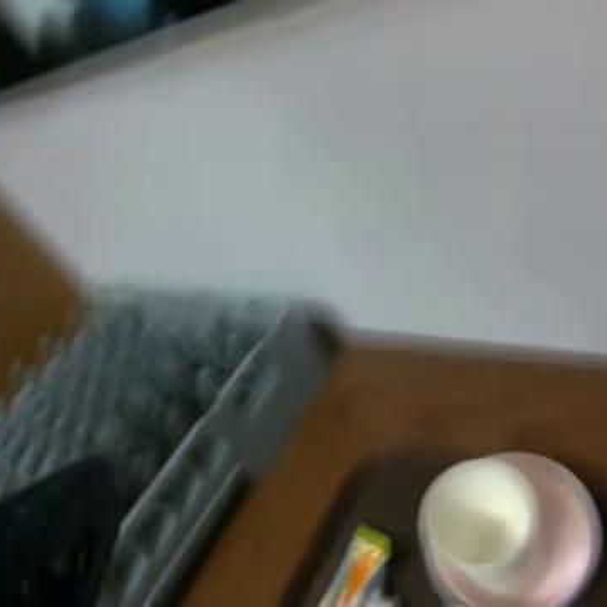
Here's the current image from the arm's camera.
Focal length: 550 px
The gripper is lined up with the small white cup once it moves 6.8cm to the right and 21.6cm down.
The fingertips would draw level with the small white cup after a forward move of 21.6cm.
